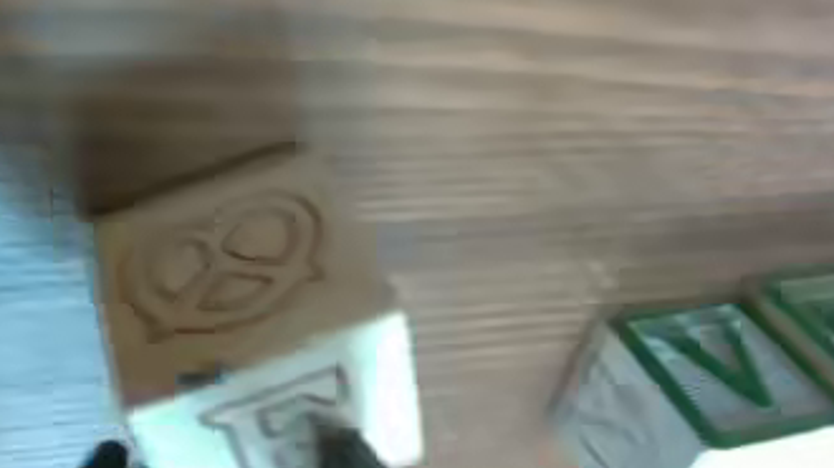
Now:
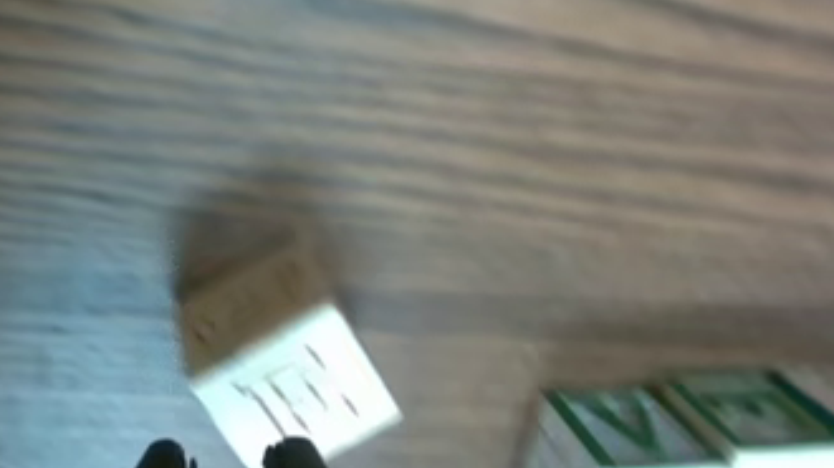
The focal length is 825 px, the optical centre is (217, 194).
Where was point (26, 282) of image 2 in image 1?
out of view
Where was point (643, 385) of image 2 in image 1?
[730, 298]
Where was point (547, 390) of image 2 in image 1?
[612, 317]
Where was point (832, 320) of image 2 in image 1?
out of view
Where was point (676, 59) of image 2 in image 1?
out of view
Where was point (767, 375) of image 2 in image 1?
out of view
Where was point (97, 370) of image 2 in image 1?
out of view
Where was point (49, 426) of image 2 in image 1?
out of view
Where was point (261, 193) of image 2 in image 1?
[223, 99]
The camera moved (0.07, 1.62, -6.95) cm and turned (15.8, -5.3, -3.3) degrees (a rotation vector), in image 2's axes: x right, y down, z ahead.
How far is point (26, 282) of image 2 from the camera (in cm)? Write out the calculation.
In image 1: out of view, so can't triangulate
Depth ≈ 16.7 cm
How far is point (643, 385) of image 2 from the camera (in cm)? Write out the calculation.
In image 1: (730, 298)
Lens distortion: small
Corrected for the turn = (730, 298) rotated by (-15.8, 5.3, 3.3) degrees = (880, 599)
Parallax in x = 880 - 643 = 237 px
Pixels from centre = 880 - 217 = 663 px
Depth = (focal length × move right - pixels from centre × move ahead) / parallax = (825 × 0.07 - 663 × (-6.95)) / 237 = (57.75 - (-4607.85)) / 237 = 4665.6 / 237 = 19.7 cm
